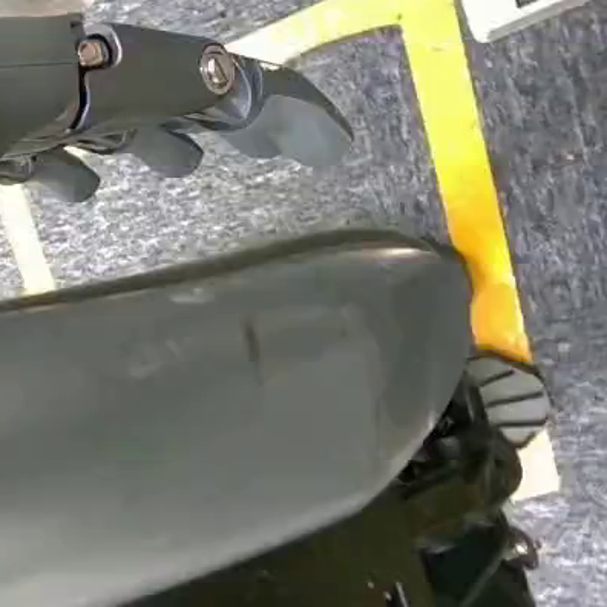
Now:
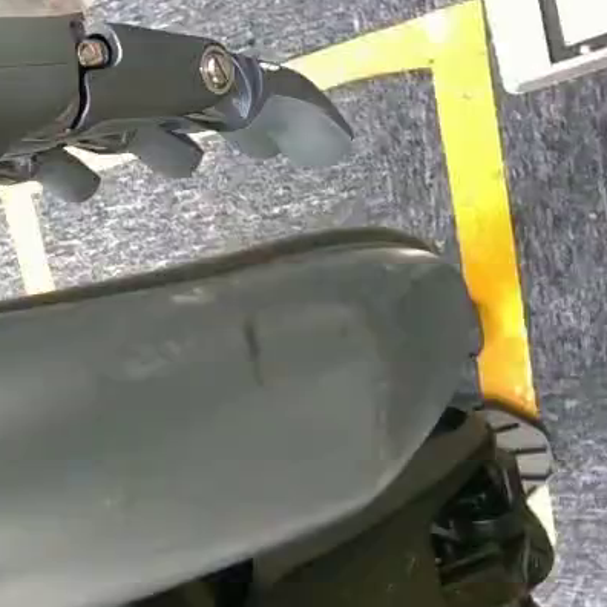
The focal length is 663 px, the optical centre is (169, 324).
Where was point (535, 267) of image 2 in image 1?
[518, 213]
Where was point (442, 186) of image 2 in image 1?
[419, 140]
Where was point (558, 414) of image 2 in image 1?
[553, 359]
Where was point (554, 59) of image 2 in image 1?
[520, 3]
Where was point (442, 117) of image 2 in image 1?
[414, 71]
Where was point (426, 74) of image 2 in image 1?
[396, 30]
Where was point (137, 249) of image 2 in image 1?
[127, 229]
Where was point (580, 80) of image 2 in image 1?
[547, 22]
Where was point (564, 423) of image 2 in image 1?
[559, 367]
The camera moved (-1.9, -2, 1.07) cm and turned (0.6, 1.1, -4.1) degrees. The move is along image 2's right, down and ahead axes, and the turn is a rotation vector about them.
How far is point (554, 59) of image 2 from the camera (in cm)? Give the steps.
Match in image 1: (520, 3)
Lens distortion: small
With the camera's turn undone = (520, 3) rotated by (-0.6, -1.1, 4.1) degrees = (524, 40)
Parallax in x = 524 - 554 = -30 px
Pixels from centre = 524 - 169 = 355 px
Depth = (focal length × move right - pixels from centre × move ahead) / parallax = (663 × (-1.9) - 355 × 1.07) / (-30) = (-1259.7 - 379.85) / (-30) = -1639.55 / (-30) = 54.7 cm
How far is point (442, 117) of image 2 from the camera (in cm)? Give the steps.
Match in image 1: (414, 71)
Lens distortion: small
With the camera's turn undone = (414, 71) rotated by (-0.6, -1.1, 4.1) degrees = (416, 98)
Parallax in x = 416 - 442 = -26 px
Pixels from centre = 416 - 169 = 247 px
Depth = (focal length × move right - pixels from centre × move ahead) / parallax = (663 × (-1.9) - 247 × 1.07) / (-26) = (-1259.7 - 264.29) / (-26) = -1523.99 / (-26) = 58.6 cm
